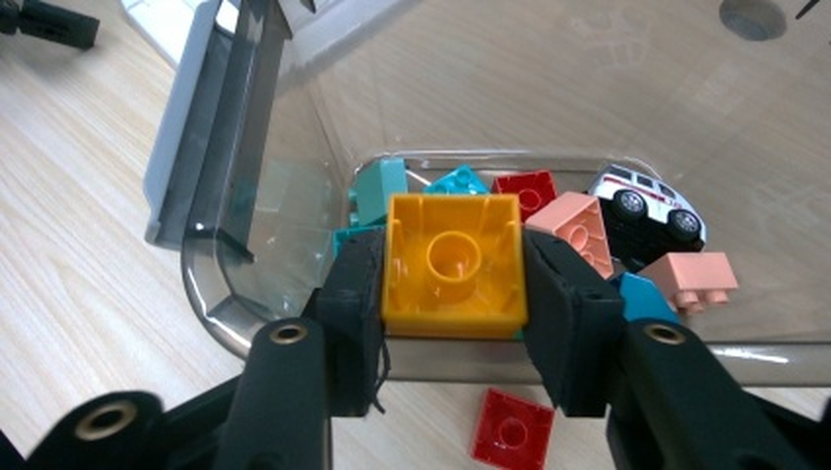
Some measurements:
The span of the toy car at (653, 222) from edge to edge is 43 mm.
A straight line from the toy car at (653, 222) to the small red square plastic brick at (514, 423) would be 119 mm long.
